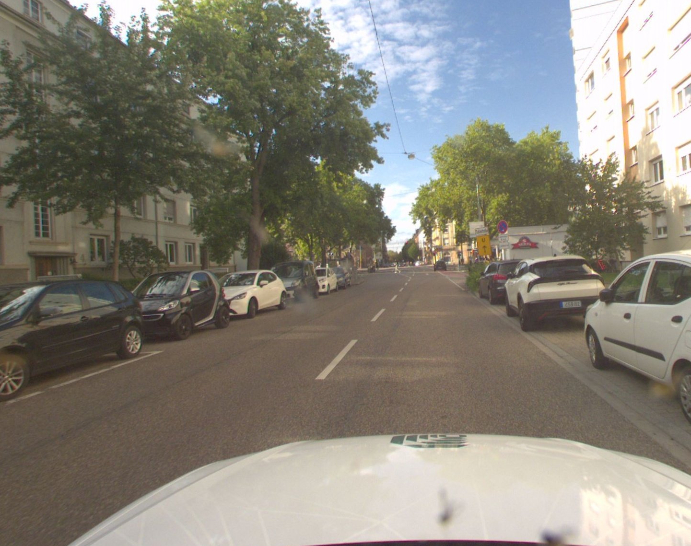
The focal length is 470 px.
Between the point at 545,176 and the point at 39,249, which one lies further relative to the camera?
the point at 545,176

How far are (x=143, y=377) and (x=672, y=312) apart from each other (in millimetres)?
6718

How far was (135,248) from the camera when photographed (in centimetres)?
2793

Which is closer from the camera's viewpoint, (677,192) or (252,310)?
(252,310)

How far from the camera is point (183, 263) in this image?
124ft

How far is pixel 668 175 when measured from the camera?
789 inches

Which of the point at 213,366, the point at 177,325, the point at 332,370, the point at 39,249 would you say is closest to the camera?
the point at 332,370

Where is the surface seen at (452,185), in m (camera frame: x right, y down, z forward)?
(14.00, -11.15, 57.96)

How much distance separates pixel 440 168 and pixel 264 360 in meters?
58.2

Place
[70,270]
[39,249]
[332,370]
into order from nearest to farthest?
[332,370]
[39,249]
[70,270]

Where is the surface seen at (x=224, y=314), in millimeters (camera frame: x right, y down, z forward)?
(-2965, 1030, 12702)

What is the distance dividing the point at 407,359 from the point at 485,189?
47.3 m

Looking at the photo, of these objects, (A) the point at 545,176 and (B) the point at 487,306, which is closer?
(B) the point at 487,306

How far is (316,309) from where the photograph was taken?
16.1 m

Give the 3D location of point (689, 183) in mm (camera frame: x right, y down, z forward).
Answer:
(15158, -3889, 18140)

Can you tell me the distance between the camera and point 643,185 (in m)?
20.1

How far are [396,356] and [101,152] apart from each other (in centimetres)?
1330

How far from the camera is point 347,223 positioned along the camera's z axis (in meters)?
76.4

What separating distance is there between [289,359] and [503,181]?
4978 cm

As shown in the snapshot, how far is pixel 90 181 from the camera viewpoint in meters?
15.6

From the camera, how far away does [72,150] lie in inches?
609

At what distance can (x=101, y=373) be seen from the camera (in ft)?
25.7

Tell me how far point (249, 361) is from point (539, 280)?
5.63 metres
